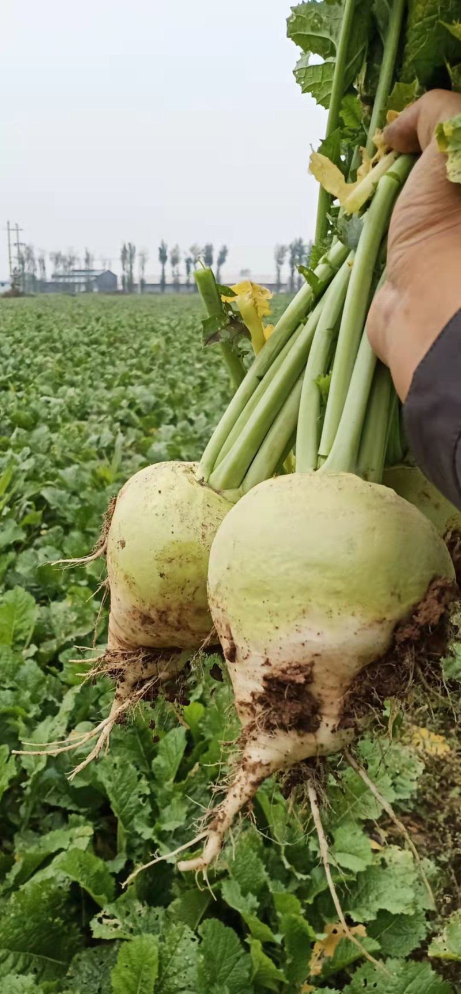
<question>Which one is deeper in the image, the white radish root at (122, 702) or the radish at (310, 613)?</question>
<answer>The white radish root.</answer>
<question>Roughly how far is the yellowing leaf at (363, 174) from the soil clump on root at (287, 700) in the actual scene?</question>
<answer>277 millimetres.</answer>
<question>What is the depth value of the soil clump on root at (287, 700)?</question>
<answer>534 millimetres.</answer>
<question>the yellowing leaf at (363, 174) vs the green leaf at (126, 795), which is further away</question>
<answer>The green leaf.</answer>
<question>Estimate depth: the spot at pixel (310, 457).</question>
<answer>564 millimetres.</answer>
